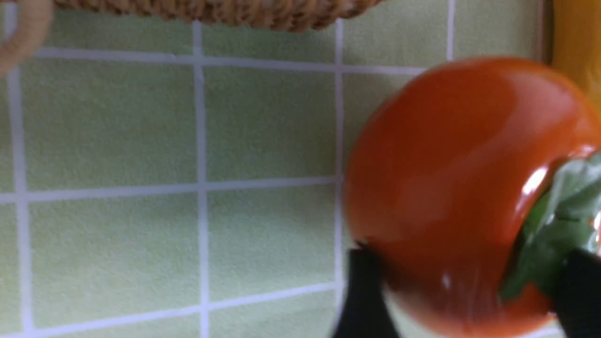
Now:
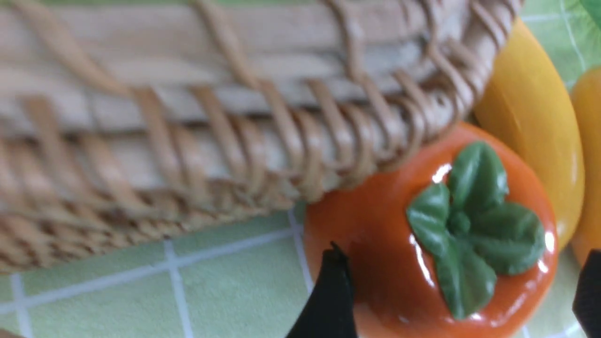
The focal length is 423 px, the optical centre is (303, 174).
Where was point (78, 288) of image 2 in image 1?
[83, 53]
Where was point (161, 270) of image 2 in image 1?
[184, 63]
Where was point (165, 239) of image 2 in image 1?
[193, 28]
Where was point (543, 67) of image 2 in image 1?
out of view
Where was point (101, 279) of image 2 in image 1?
[112, 50]
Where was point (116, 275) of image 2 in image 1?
[131, 53]
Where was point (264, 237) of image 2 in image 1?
[303, 63]
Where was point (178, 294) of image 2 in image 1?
[197, 96]
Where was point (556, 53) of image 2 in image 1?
out of view
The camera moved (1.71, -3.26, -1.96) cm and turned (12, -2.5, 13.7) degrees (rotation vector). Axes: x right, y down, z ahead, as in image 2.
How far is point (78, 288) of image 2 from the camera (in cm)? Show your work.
Same point in image 1: (83, 53)
Lens distortion: small
With the camera's turn undone = (83, 53) rotated by (-12, 2.5, -13.7) degrees = (100, 196)
Disparity in y = 196 − 288 = -92 px
Pixels from centre = 196 − 174 = 22 px
Depth = (focal length × move down − pixels from centre × move ahead) / disparity = (423 × (-3.26) − 22 × (-1.96)) / (-92) = (-1378.98 − (-43.12)) / (-92) = -1335.86 / (-92) = 14.5 cm
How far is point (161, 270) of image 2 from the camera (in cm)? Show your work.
Same point in image 1: (184, 63)
Lens distortion: small
With the camera's turn undone = (184, 63) rotated by (-12, 2.5, -13.7) degrees = (195, 182)
Disparity in y = 182 − 270 = -88 px
Pixels from centre = 182 − 174 = 8 px
Depth = (focal length × move down − pixels from centre × move ahead) / disparity = (423 × (-3.26) − 8 × (-1.96)) / (-88) = (-1378.98 − (-15.68)) / (-88) = -1363.3 / (-88) = 15.5 cm
